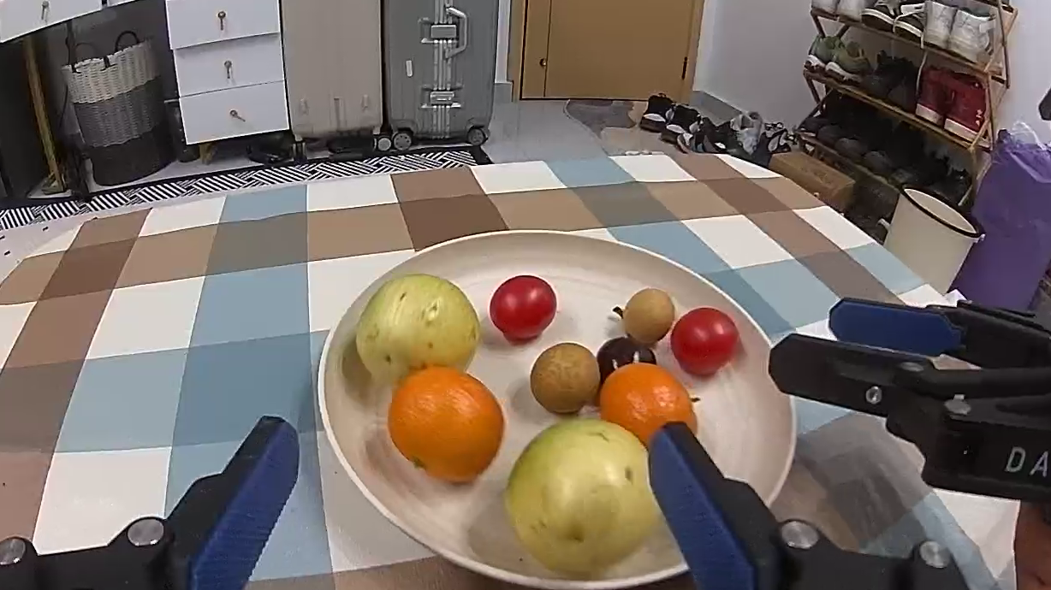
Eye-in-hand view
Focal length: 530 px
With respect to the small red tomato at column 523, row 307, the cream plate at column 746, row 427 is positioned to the right in the frame.
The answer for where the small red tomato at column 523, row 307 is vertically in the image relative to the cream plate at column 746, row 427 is up.
